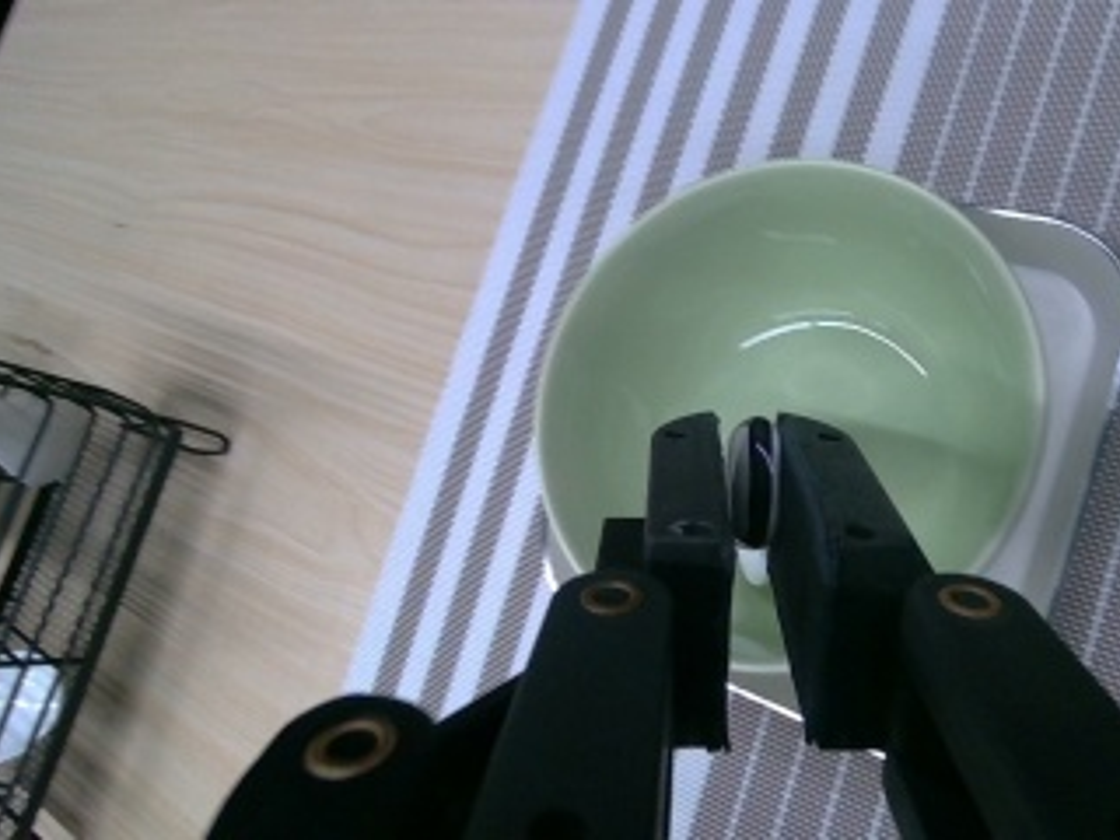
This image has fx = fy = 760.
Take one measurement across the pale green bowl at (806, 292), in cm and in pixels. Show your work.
Actual size ≈ 11.8 cm
Edges: (547, 365), (1037, 365)
Size in the image = 1037 − 547 = 490 px
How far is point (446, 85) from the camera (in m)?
0.342
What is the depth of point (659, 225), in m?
0.200
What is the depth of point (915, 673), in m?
0.068
